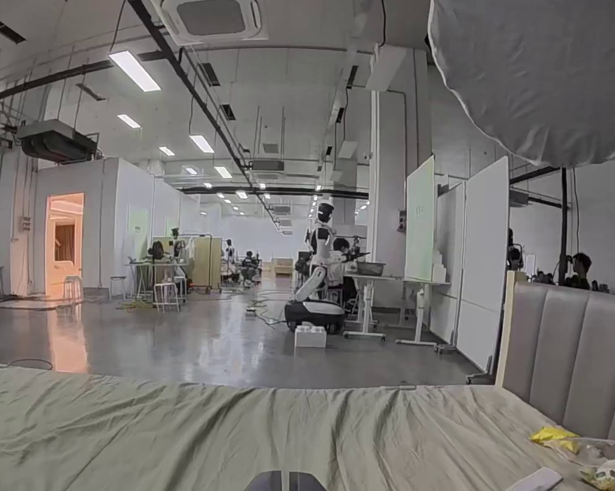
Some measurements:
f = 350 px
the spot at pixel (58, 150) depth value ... 5.75 metres
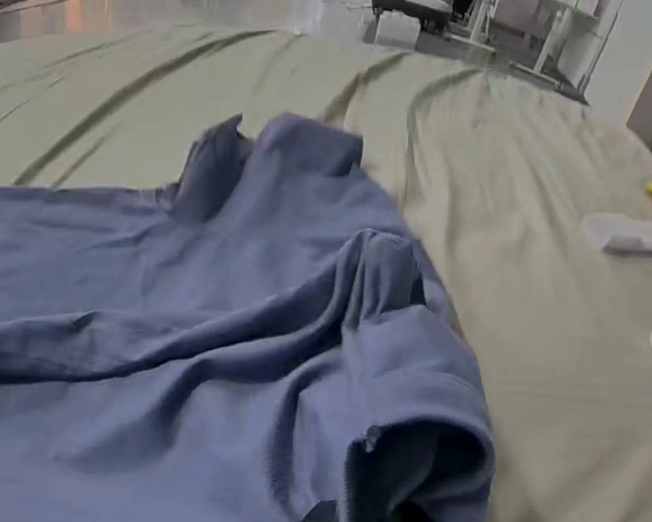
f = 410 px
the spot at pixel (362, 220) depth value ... 0.32 metres
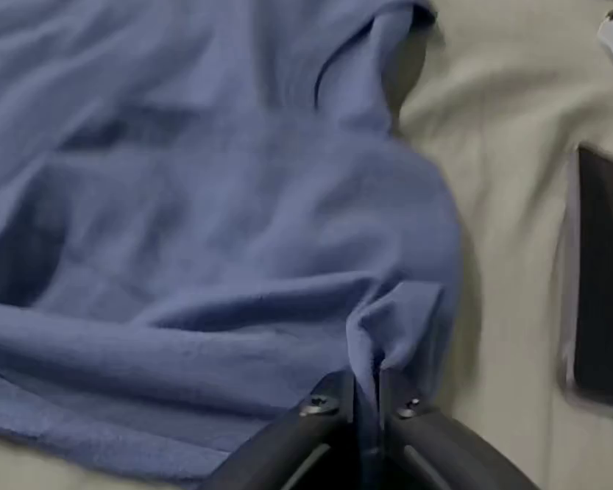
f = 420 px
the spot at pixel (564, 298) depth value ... 0.17 metres
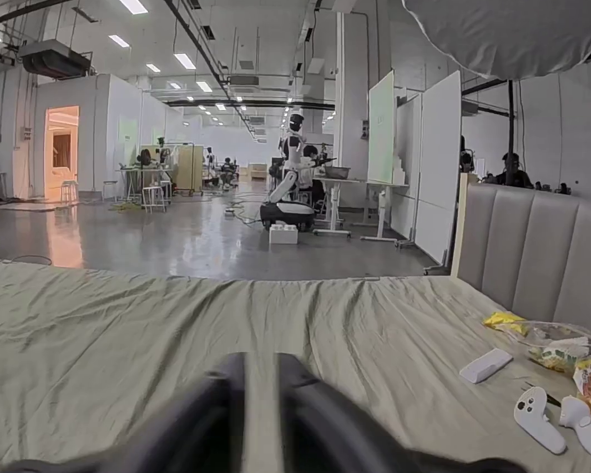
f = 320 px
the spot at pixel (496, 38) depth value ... 0.85 metres
